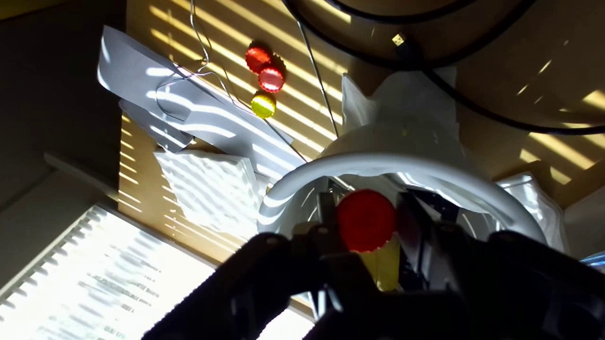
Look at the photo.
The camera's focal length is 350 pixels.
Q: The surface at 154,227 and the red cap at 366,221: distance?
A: That's roughly 65.5 cm.
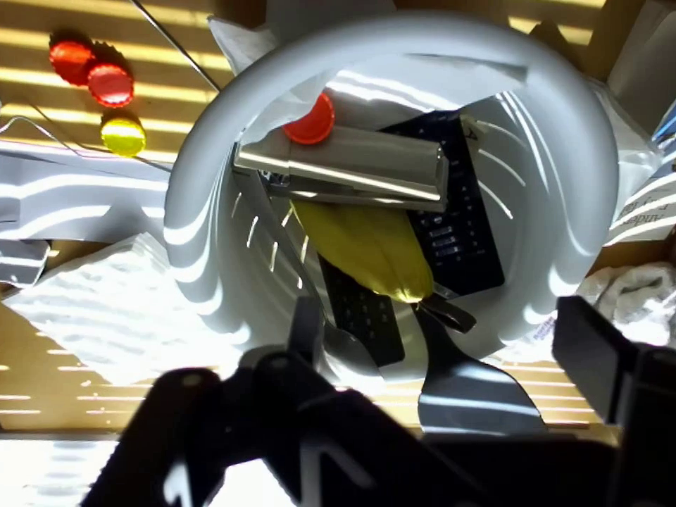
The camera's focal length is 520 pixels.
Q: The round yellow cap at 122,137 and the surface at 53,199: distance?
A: That's roughly 9.0 cm.
